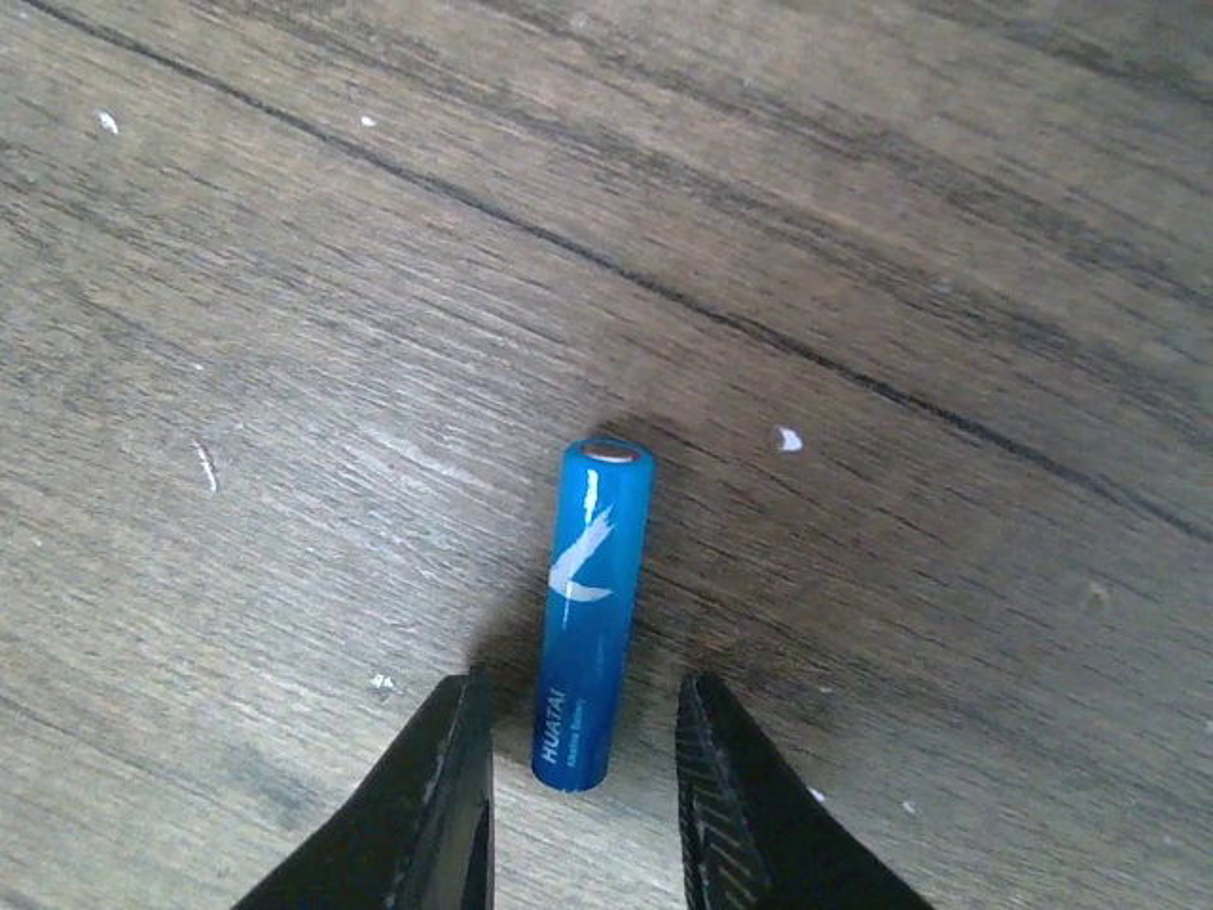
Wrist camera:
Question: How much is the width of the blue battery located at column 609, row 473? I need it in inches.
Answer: 0.4 inches

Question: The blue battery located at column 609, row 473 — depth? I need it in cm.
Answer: 7.9 centimetres

